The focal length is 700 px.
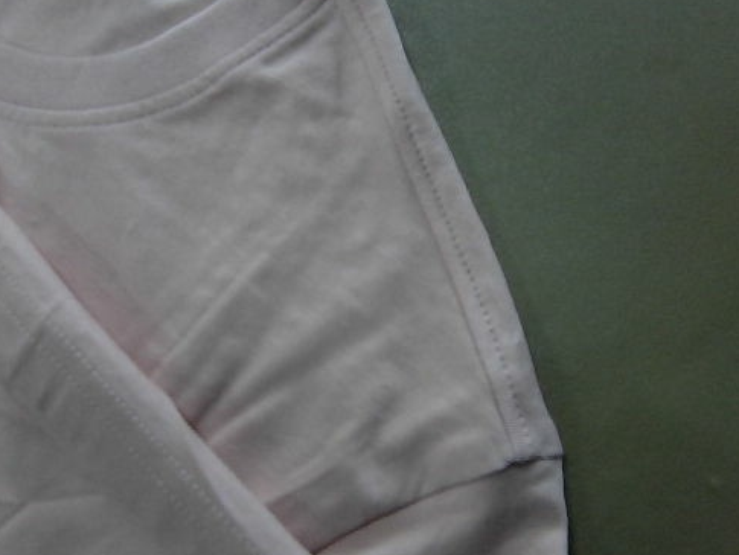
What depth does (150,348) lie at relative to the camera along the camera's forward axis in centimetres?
18.0

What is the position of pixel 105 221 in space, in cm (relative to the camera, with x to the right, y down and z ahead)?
(-7.0, -1.5, 18.7)

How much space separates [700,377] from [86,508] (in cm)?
14.9

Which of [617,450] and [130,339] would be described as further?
[130,339]

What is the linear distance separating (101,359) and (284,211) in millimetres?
58

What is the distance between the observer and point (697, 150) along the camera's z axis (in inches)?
6.51

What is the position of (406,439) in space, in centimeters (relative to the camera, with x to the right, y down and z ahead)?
(0.8, 3.8, 16.5)

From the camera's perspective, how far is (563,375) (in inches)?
6.39

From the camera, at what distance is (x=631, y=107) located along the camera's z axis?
0.556 ft

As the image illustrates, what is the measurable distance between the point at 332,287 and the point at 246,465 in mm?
48

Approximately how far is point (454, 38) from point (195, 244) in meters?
0.085

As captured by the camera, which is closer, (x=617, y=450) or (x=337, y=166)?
(x=617, y=450)

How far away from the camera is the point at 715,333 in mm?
158

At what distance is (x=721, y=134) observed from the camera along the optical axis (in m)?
0.165

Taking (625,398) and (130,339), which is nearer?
(625,398)

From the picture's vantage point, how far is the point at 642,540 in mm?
154

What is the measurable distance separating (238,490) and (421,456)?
4.4 cm

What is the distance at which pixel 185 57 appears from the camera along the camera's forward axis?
190 millimetres

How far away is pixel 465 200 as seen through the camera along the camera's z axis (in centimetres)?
17.2

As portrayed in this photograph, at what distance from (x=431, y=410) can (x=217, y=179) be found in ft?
0.265

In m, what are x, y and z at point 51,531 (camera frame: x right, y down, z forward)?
(-0.079, 0.063, 0.175)
